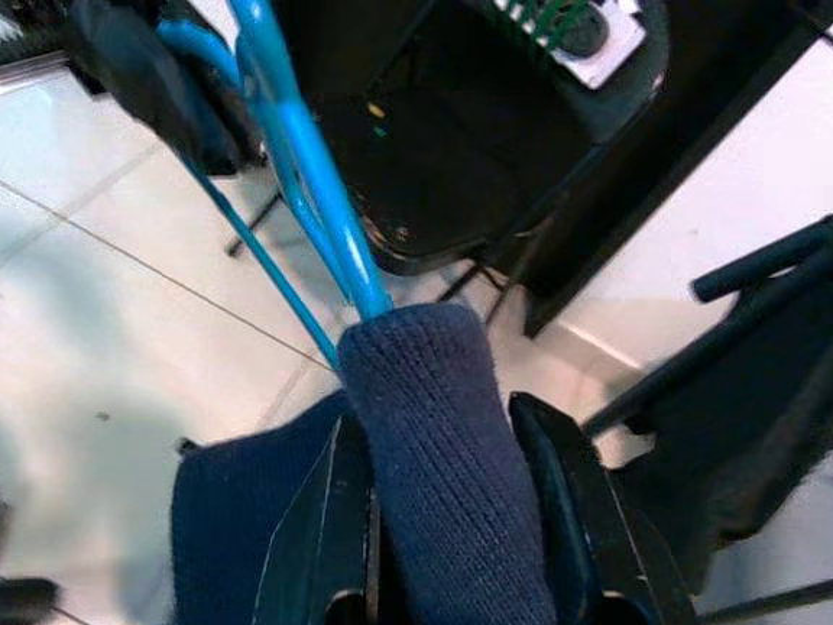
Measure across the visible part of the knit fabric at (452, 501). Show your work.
Real span: about 2.0 cm
Opposite edges: (385, 521), (531, 480)
Apparent span = sqrt((531 - 385)^2 + (521 - 480)^2) = 152 px
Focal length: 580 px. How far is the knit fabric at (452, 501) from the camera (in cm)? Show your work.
Depth = focal length * real span / apparent span = 580 * 2.0 / 152 = 7.6 cm
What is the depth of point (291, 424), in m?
0.124
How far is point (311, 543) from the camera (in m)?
0.070
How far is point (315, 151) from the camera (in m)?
0.085
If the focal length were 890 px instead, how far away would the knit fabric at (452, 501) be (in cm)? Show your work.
Depth = focal length * real span / apparent span = 890 * 2.0 / 152 = 11.7 cm
